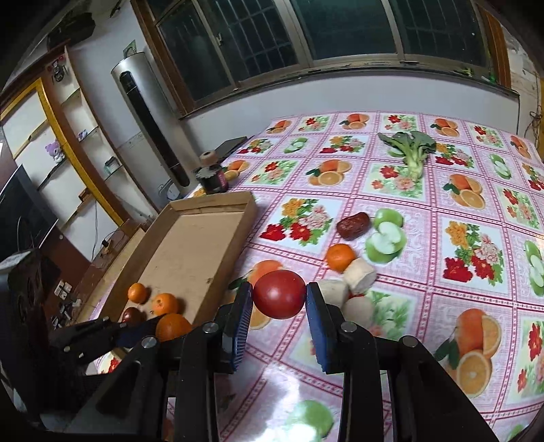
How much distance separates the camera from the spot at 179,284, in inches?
Around 10.9 inches.
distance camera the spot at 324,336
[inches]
Roughly 3.0 inches from the viewpoint.
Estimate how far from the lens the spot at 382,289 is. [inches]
It's 7.5 inches away.
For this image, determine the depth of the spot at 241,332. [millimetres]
Around 83 millimetres.
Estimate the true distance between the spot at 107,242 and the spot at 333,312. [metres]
I'd say 2.103 metres.
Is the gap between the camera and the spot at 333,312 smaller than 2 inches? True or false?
False
